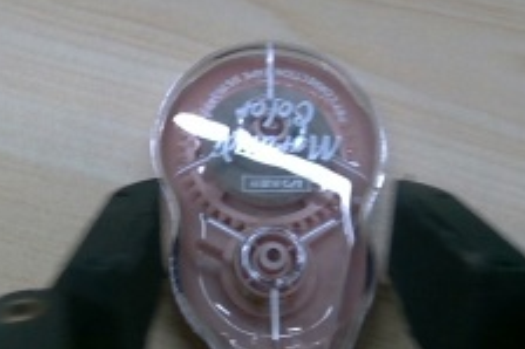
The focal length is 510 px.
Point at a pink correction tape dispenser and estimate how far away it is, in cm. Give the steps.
Position in the image: (266, 139)
Edge pixels: (171, 246), (370, 260)
Size in the image = sqrt((370 - 171)^2 + (260 - 246)^2) = 199 px
True size: about 3.5 cm
Depth = focal length * true size / size in the image = 510 * 3.5 / 199 = 9.0 cm
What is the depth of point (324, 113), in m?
0.095
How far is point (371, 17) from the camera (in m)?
0.146
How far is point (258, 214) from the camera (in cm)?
8.8
